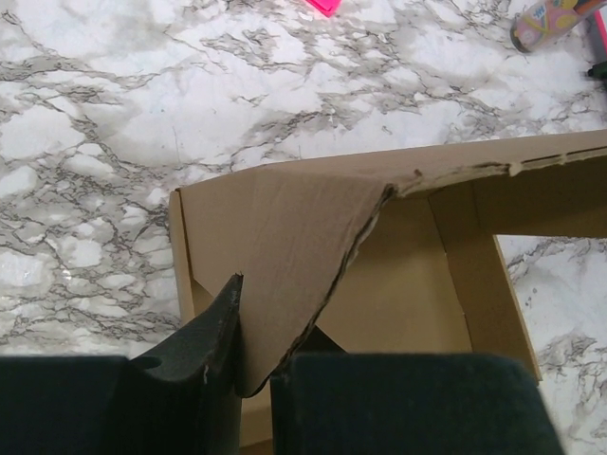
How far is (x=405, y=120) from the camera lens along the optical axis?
1.410 feet

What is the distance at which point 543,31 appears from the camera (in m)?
0.480

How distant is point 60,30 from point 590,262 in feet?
1.945

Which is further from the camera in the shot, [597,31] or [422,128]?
[597,31]

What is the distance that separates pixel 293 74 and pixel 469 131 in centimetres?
20.7

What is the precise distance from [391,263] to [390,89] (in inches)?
7.20

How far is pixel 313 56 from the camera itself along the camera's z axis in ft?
1.317

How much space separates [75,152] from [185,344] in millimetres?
281

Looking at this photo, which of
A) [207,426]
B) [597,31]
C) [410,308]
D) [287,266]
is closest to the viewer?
[207,426]

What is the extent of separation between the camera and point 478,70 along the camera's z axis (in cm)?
48.2

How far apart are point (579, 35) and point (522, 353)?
45.5 centimetres

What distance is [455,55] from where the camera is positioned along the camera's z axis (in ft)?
1.550

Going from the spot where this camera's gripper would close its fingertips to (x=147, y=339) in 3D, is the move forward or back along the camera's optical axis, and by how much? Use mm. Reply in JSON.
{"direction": "forward", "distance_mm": 155}

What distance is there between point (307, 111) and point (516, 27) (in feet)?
0.983

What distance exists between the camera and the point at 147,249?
1.030 ft

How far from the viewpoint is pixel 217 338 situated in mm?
87

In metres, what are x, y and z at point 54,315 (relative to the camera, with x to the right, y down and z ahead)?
(-0.179, 0.063, 0.282)

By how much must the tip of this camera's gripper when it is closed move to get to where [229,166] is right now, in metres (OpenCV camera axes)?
(-0.048, -0.073, 0.202)

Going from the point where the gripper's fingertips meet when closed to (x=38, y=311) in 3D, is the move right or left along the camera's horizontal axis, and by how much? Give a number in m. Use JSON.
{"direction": "left", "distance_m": 0.172}

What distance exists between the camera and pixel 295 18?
15.78 inches

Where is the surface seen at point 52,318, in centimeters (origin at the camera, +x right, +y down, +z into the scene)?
(-18.0, 6.6, 28.1)

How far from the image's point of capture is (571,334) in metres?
0.466

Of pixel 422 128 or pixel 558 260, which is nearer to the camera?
pixel 422 128

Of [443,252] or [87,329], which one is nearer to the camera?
[87,329]

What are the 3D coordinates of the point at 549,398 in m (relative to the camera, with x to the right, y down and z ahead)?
(0.256, 0.179, 0.440)

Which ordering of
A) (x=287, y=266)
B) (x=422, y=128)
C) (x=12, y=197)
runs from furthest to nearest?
(x=422, y=128) → (x=12, y=197) → (x=287, y=266)

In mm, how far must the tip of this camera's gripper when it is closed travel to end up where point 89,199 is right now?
218
